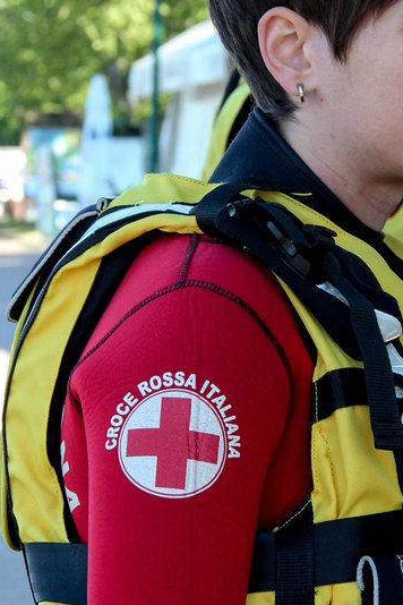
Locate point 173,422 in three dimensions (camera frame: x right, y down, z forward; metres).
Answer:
(-0.03, 0.11, 1.59)

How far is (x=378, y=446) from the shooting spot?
5.51 feet

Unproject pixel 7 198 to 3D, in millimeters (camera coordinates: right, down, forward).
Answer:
(-5766, -3084, 51351)

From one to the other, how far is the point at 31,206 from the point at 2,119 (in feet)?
26.4

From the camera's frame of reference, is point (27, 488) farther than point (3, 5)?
No

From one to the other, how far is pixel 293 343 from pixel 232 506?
18 centimetres

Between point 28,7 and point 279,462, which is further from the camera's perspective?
point 28,7

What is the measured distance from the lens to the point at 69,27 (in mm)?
32689

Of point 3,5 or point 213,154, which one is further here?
point 3,5

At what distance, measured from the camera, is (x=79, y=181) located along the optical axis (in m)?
29.5

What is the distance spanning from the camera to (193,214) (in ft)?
5.63

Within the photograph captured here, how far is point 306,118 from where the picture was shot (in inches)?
74.6

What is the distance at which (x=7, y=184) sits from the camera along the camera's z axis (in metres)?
56.8

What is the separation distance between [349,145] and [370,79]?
3.2 inches

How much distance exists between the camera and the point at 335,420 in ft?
5.55

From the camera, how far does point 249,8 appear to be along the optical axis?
189cm

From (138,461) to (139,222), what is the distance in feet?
0.87

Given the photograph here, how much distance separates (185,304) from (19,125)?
5911 centimetres

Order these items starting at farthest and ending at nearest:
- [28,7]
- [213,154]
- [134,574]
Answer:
[28,7], [213,154], [134,574]

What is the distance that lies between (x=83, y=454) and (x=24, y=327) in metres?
0.19

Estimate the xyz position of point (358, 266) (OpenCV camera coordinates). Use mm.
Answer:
(166, -38, 1811)

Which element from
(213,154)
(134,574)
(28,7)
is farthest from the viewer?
(28,7)

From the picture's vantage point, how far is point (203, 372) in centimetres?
161
